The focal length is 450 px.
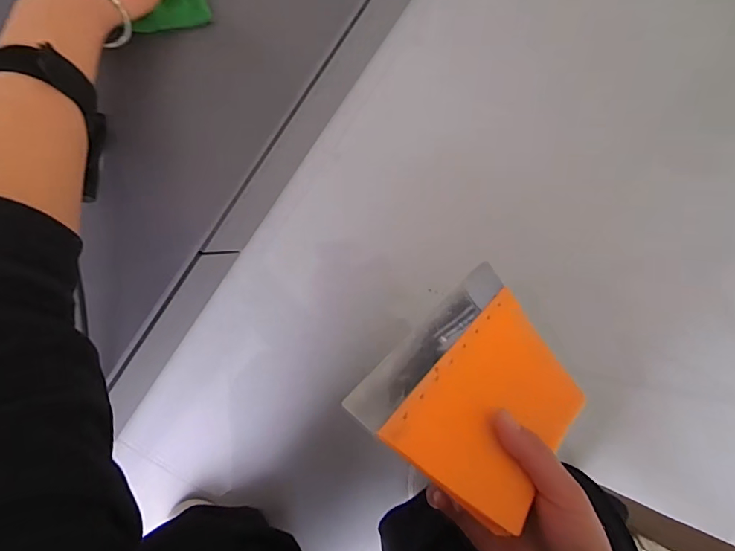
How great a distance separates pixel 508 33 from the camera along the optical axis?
1037mm

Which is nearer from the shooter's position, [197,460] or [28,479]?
[28,479]

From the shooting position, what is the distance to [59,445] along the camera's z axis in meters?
0.197

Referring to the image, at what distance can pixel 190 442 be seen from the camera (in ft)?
2.149

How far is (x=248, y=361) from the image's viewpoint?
0.682 m

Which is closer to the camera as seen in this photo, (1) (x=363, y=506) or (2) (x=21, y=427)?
(2) (x=21, y=427)

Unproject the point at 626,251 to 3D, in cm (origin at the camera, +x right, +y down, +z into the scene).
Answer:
(74.8, -6.8, 136.8)

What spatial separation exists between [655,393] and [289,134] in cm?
125.7

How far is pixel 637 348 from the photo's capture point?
1.383m

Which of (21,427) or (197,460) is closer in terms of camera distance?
(21,427)

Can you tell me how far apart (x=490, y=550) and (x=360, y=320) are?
1.504 feet

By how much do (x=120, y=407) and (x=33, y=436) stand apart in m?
0.466

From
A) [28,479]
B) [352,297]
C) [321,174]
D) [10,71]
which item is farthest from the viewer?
[352,297]

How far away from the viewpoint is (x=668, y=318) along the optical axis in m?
1.329

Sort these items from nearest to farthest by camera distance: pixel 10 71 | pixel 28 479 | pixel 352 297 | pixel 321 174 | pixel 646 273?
pixel 28 479 → pixel 10 71 → pixel 321 174 → pixel 352 297 → pixel 646 273

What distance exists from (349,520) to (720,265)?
1058 mm

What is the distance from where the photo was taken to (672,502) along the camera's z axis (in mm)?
1211

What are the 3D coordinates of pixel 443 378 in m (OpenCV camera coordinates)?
(0.046, 0.065, 0.288)

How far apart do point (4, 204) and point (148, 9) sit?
0.198 metres

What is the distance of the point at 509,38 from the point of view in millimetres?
1046

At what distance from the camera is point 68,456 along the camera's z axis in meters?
0.197

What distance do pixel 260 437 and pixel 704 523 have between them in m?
1.108

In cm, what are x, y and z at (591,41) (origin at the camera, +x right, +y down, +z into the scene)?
(42.3, -44.7, 90.0)
